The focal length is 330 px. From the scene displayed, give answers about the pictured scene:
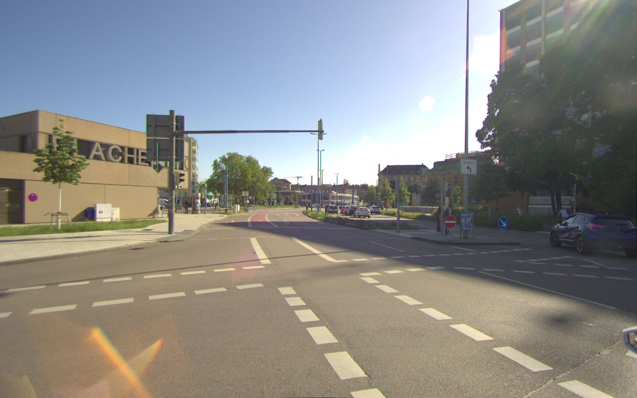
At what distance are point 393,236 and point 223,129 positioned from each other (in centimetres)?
1040

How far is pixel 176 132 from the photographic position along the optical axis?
17.4 metres

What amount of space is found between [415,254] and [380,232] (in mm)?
8479

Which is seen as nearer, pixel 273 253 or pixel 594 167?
pixel 273 253

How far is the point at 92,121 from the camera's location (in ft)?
84.1

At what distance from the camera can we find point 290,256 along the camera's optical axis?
30.1 ft

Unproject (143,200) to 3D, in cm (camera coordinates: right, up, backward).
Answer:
(-1609, 5, -2969)

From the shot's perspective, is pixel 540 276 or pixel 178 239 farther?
pixel 178 239

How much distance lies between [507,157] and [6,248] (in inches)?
1560

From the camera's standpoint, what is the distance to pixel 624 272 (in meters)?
8.33

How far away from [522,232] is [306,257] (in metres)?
19.1

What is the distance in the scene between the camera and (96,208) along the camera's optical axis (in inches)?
1003

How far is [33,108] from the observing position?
22.4m

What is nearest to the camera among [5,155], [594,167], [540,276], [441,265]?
[540,276]

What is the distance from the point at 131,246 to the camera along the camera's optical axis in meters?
11.4

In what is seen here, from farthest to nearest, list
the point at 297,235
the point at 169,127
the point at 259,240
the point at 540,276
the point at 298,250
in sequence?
the point at 169,127, the point at 297,235, the point at 259,240, the point at 298,250, the point at 540,276

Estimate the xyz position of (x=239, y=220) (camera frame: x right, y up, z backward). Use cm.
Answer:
(-663, -151, -2641)

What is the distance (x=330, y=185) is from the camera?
7319 cm

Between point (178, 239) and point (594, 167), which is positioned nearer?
point (178, 239)

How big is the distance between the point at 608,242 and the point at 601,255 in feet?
1.84

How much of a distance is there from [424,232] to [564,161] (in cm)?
1845

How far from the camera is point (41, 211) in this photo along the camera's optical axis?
74.3ft

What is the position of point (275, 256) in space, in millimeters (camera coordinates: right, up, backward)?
(-1265, -1463, -9087)
